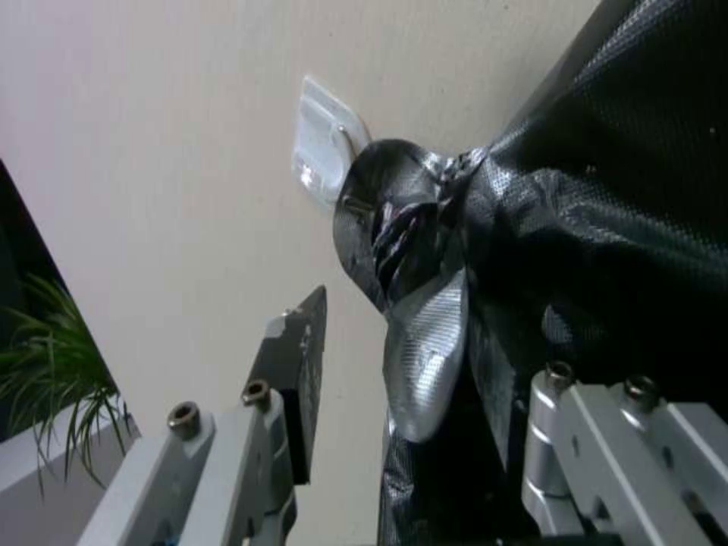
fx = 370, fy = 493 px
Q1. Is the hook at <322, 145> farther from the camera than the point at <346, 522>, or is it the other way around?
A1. The point at <346, 522>

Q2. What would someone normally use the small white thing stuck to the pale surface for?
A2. Hanging things up

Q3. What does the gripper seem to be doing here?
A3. Hanging up or taking down a bag

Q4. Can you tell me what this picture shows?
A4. A two-fingered gripper is near a shiny black plastic bag hanging by a small white hook on a pale surface, with a green plant off to the left.

